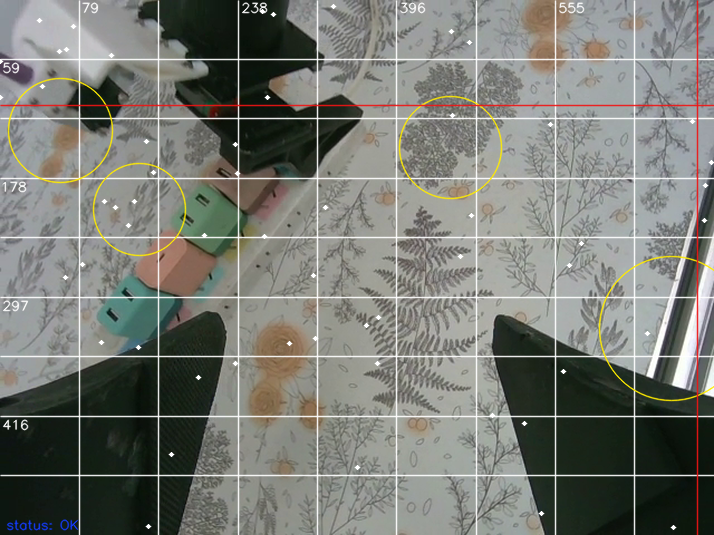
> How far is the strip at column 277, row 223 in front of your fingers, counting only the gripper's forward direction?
17.5cm
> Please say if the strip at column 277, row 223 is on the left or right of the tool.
Left
